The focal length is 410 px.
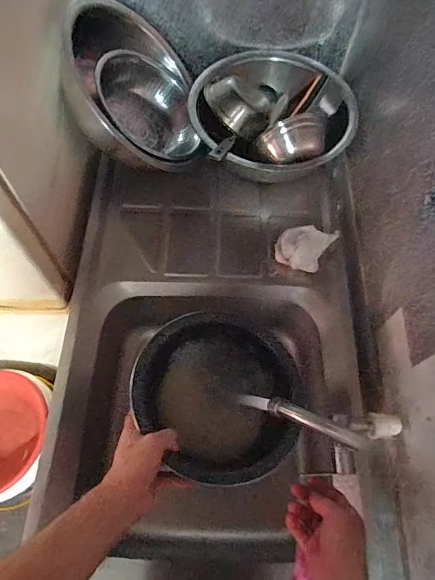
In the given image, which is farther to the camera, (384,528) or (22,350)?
(22,350)

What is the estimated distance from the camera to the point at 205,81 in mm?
869

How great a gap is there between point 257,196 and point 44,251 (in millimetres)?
441

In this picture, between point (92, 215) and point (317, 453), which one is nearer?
point (317, 453)

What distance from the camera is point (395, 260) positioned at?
641 millimetres

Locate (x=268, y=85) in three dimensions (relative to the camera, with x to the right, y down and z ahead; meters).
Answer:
(0.113, -0.456, 0.912)

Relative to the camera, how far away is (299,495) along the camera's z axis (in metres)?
0.533

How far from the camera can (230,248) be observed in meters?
0.811

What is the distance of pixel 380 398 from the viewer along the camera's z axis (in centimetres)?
68.3

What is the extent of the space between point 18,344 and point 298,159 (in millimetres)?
1062

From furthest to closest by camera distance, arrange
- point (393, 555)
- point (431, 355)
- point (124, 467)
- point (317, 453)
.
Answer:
point (317, 453) > point (393, 555) > point (431, 355) > point (124, 467)

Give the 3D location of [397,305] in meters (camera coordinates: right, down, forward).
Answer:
(0.274, 0.023, 0.624)

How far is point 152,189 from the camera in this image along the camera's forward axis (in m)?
0.863

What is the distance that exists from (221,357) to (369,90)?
59.0 centimetres

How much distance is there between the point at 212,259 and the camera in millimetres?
802

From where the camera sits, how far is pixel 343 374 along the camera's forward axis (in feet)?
2.331

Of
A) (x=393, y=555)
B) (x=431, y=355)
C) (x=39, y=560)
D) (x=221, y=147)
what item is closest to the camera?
(x=39, y=560)

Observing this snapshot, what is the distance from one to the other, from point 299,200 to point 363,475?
1.753 ft

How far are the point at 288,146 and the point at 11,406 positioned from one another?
1043 mm

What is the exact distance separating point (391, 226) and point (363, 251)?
12.3cm

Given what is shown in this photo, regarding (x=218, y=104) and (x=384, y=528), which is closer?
(x=384, y=528)

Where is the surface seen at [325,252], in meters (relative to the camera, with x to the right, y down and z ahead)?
(0.213, -0.074, 0.806)

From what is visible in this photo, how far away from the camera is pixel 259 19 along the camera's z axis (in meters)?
0.869
